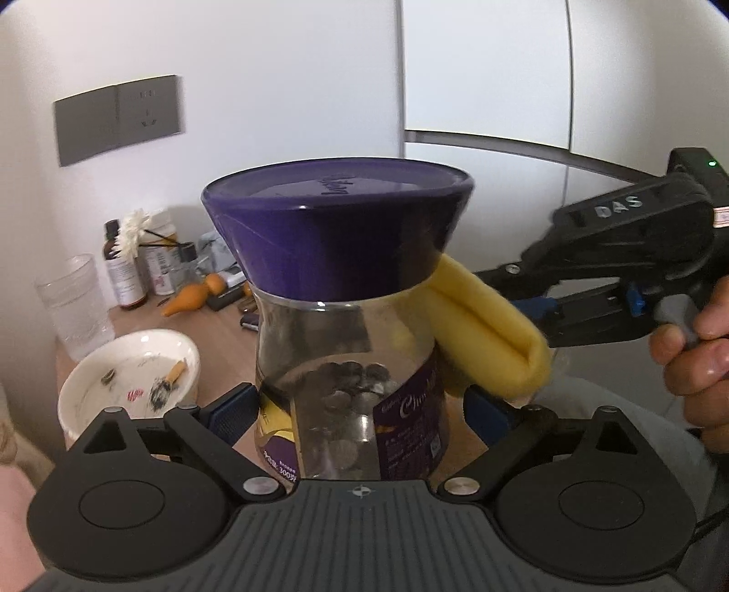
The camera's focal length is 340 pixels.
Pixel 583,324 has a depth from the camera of 16.1cm.
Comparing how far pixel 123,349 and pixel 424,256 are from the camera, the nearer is pixel 424,256.
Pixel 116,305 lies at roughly 36.8cm from the camera.
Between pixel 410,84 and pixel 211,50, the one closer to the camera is pixel 211,50.
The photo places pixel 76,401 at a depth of 20.0cm.
